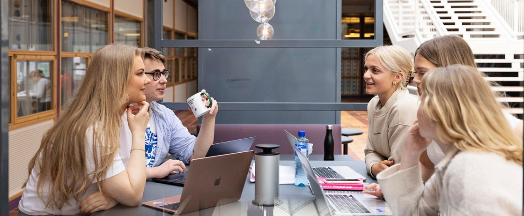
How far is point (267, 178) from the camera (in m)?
1.407
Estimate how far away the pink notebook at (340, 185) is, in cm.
164.2
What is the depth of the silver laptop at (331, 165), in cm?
194.2
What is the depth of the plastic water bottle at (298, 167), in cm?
173.4
